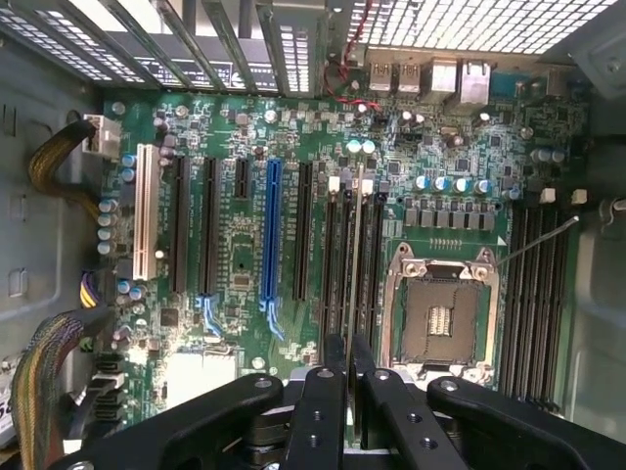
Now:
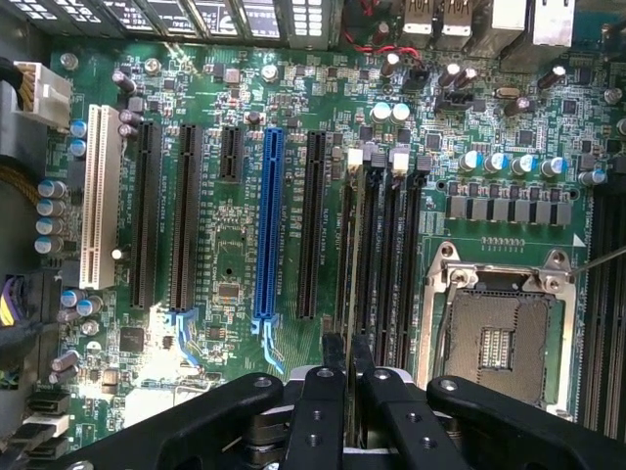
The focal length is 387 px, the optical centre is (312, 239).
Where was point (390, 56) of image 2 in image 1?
[360, 106]
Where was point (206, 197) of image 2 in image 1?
[224, 210]
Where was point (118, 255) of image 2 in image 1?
[160, 254]
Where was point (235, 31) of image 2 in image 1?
[243, 84]
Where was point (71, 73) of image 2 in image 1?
[120, 117]
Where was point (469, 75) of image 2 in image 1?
[418, 120]
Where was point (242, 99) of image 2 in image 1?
[249, 136]
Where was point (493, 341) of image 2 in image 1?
[438, 315]
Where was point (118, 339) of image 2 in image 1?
[159, 317]
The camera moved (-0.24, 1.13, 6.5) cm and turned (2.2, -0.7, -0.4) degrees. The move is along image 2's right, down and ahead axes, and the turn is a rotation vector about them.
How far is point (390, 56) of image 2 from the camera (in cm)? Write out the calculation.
Same point in image 1: (360, 106)
Lens distortion: small
With the camera's turn undone = (360, 106) rotated by (-2.2, 0.7, 0.4) degrees = (365, 123)
Disparity in y = 123 − 56 = 67 px
Pixels from centre = 123 − 239 = -116 px
Depth = (focal length × move down − pixels from centre × move ahead) ÷ disparity = (387 × 1.13 − (-116) × 6.5) ÷ 67 = (437.31 − (-754)) ÷ 67 = 1191.31 ÷ 67 = 17.8 cm
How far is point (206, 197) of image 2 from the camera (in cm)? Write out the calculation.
Same point in image 1: (224, 210)
Lens distortion: small
With the camera's turn undone = (224, 210) rotated by (-2.2, 0.7, 0.4) degrees = (229, 224)
Disparity in y = 224 − 197 = 27 px
Pixels from centre = 224 − 239 = -15 px
Depth = (focal length × move down − pixels from centre × move ahead) ÷ disparity = (387 × 1.13 − (-15) × 6.5) ÷ 27 = (437.31 − (-97.5)) ÷ 27 = 534.81 ÷ 27 = 19.8 cm
